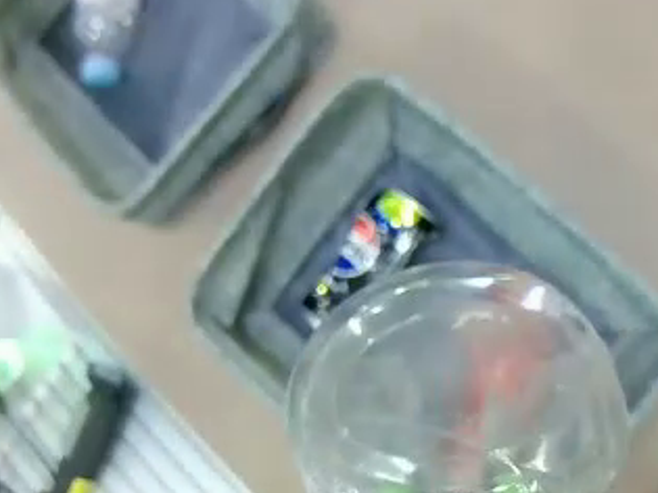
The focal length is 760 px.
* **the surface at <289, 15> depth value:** 53.7 centimeters
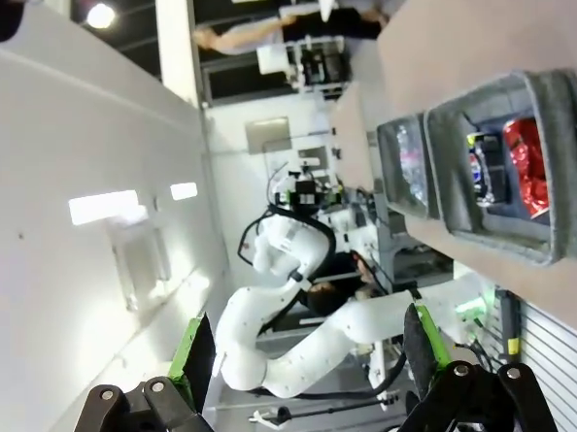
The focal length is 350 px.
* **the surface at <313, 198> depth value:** 83.3 centimeters
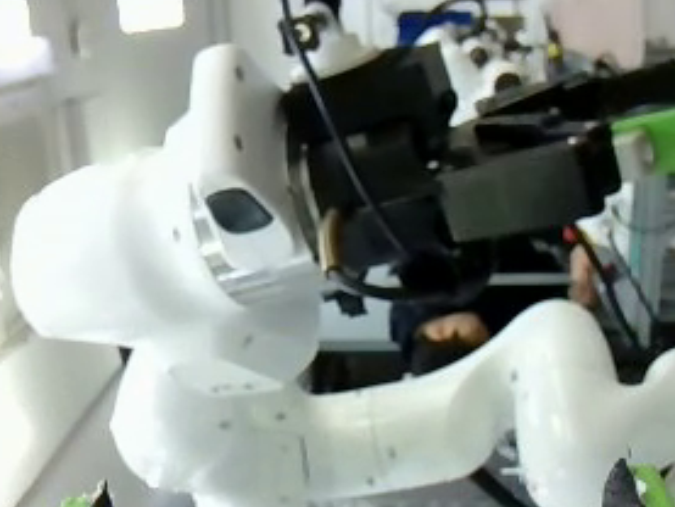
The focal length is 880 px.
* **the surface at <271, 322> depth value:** 40.7 centimeters
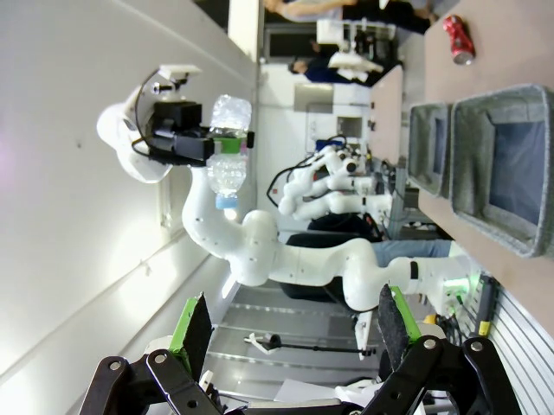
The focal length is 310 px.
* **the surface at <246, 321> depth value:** 449.3 centimeters
